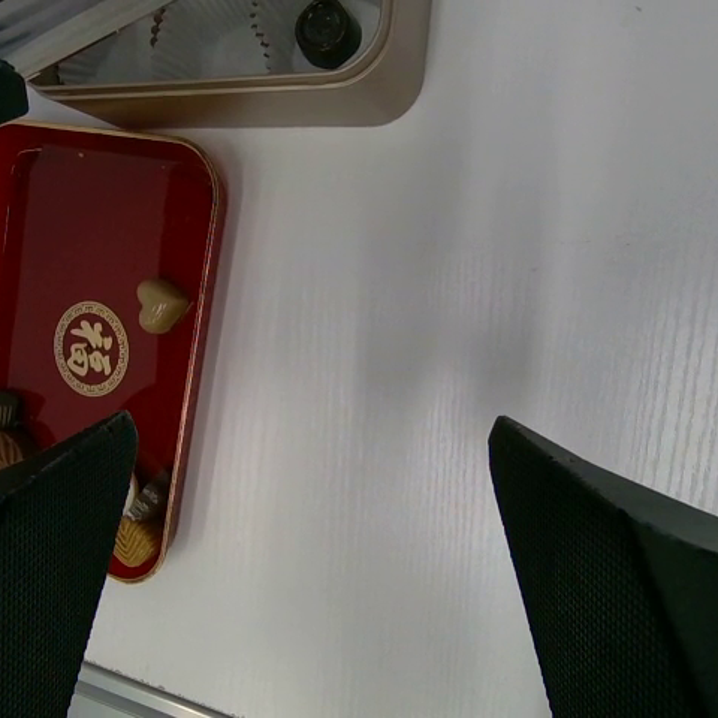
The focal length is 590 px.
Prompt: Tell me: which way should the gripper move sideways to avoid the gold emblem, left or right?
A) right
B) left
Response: A

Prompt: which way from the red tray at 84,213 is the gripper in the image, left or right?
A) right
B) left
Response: A

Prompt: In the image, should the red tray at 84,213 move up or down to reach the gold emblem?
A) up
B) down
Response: B

